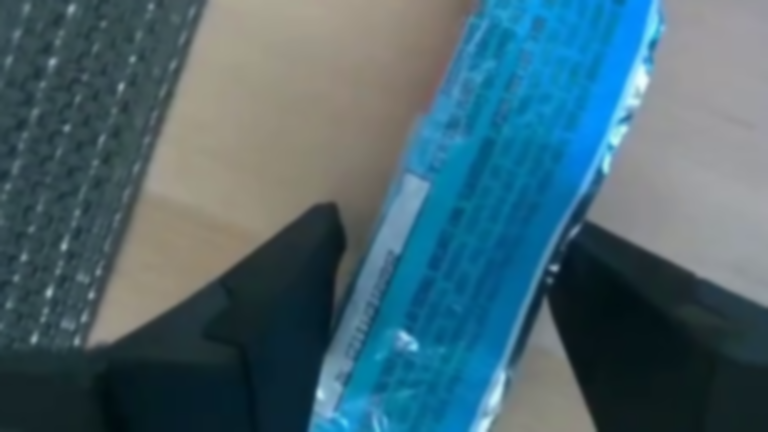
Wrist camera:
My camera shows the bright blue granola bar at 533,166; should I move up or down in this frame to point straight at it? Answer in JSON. {"answer": "up"}
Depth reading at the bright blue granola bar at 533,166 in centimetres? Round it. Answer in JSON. {"answer_cm": 8}
